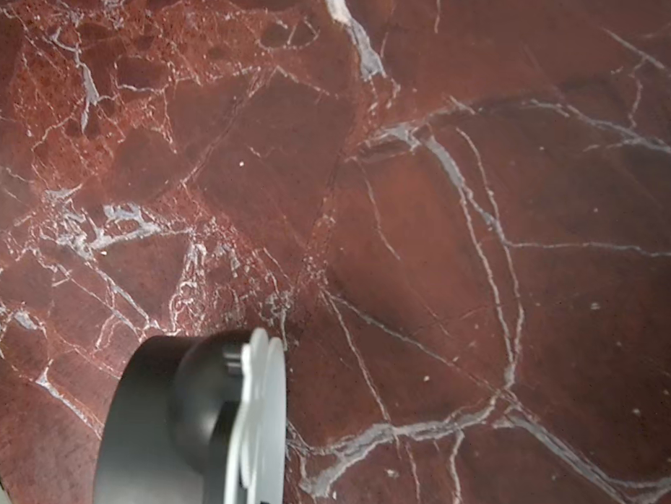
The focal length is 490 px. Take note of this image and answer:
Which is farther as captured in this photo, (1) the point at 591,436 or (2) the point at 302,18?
(2) the point at 302,18

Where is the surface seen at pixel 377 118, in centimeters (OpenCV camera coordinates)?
(1.3, -5.0, 21.8)

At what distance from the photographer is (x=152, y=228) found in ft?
0.694

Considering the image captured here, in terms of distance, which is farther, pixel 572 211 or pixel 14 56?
pixel 14 56

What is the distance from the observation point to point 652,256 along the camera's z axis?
8.04 inches

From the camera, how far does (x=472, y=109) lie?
21.7cm

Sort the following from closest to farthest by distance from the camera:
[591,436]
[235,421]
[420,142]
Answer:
[235,421], [591,436], [420,142]

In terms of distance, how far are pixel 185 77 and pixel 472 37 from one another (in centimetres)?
11.9

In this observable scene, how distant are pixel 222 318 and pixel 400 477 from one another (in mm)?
91

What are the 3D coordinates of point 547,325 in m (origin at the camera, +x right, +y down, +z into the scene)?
(0.073, 0.026, 0.200)

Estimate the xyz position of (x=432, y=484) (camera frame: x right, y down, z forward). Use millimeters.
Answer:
(34, 82, 189)

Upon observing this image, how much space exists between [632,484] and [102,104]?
256 millimetres

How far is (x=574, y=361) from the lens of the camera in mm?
198

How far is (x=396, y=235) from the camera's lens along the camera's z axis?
208 mm

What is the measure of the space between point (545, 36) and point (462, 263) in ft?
0.281

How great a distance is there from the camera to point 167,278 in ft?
0.679

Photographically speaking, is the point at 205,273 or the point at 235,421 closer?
the point at 235,421

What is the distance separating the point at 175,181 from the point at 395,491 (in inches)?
5.97

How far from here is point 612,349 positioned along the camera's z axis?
19.8 centimetres

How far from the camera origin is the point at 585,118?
215 millimetres

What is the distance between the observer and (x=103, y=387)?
0.198 meters

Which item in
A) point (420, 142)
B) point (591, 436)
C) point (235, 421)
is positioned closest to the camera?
point (235, 421)

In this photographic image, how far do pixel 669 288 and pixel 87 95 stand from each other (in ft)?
0.810
